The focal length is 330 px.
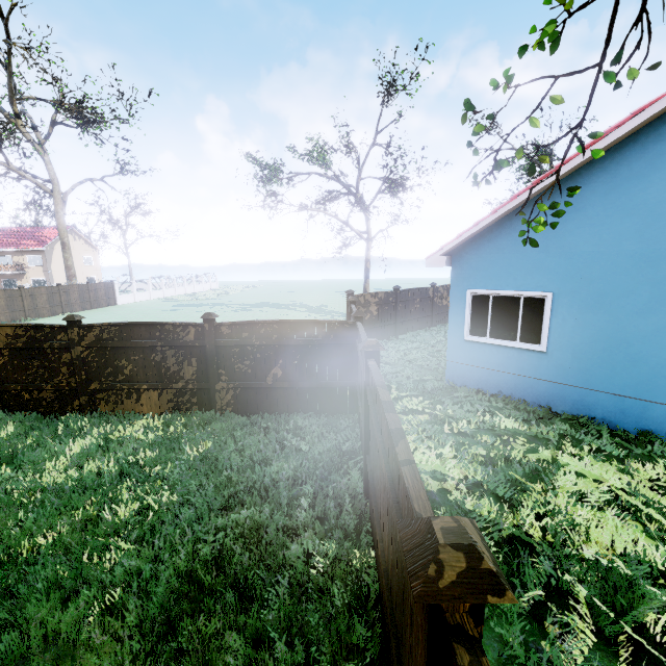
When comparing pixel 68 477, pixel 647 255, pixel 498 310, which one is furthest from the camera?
pixel 498 310

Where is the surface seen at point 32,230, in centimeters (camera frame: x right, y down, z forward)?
(-4201, -1434, 4659)

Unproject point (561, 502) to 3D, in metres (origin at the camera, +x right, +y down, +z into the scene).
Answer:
(3.35, 2.48, 4.89)

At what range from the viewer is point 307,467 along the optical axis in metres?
5.95

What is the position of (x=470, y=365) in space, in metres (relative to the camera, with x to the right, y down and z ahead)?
(3.86, 0.92, 9.32)

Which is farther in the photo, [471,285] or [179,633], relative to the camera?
[471,285]

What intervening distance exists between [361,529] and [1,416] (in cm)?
900

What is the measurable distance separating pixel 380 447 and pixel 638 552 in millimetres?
3615

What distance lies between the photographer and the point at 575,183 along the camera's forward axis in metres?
7.06

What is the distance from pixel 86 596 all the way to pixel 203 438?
3.34 meters

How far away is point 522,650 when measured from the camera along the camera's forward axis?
3.04 metres

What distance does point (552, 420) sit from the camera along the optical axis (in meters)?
7.68

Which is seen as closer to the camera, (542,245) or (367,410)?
(367,410)

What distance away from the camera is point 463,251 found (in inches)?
354

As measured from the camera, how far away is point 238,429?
7125mm

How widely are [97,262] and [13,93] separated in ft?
79.3

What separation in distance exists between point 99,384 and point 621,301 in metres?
11.6

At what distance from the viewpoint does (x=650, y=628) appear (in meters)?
3.24

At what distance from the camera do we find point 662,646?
3.22 meters

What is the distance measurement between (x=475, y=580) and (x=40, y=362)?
994 centimetres

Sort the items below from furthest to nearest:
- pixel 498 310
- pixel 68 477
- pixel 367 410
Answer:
pixel 498 310 → pixel 68 477 → pixel 367 410

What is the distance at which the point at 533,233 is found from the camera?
776cm

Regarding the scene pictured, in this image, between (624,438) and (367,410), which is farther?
(624,438)
